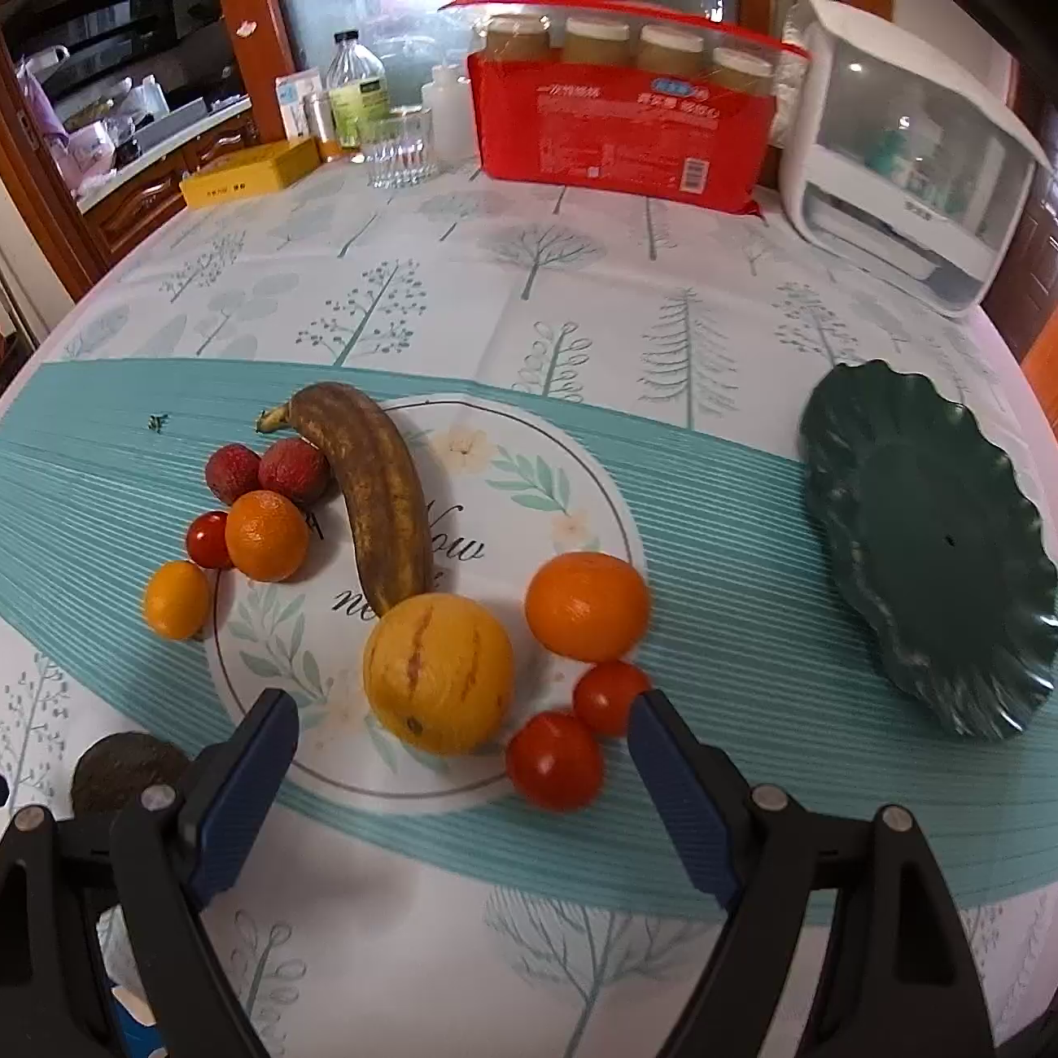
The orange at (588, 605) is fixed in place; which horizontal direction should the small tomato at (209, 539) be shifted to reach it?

right

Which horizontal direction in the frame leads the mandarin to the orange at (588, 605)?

right

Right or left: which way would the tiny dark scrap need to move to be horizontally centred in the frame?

right

